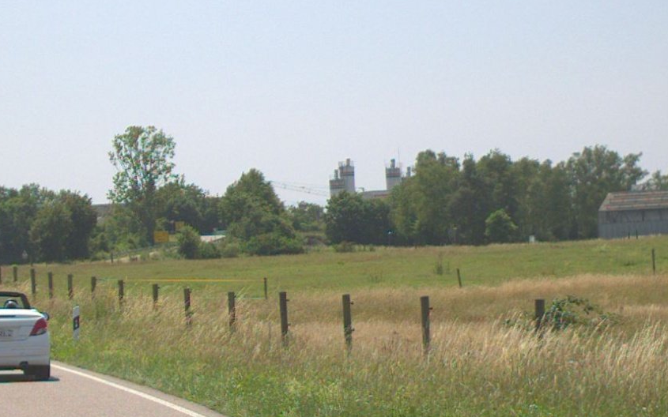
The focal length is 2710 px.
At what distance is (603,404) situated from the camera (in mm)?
24332

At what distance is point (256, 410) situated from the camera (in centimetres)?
3020

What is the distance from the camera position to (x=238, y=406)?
3141cm

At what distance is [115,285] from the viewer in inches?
2798
